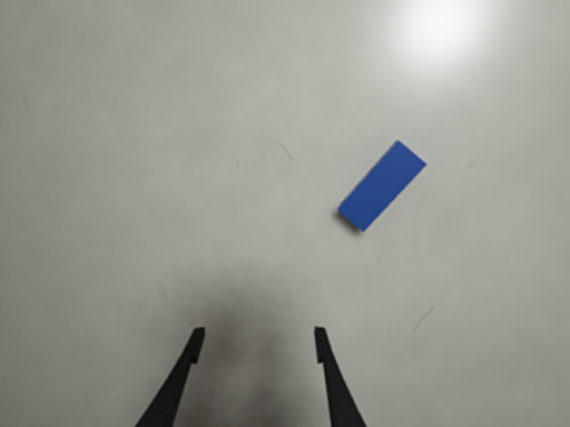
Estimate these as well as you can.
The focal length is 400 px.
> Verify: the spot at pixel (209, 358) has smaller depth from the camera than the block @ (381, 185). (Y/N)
N
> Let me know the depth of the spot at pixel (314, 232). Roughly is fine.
33 centimeters
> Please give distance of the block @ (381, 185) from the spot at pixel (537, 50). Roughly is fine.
14 centimeters
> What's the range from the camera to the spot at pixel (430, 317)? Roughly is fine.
32 centimeters
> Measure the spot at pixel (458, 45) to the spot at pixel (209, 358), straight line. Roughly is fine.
34 centimeters
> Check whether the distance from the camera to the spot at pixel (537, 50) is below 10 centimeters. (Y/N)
N
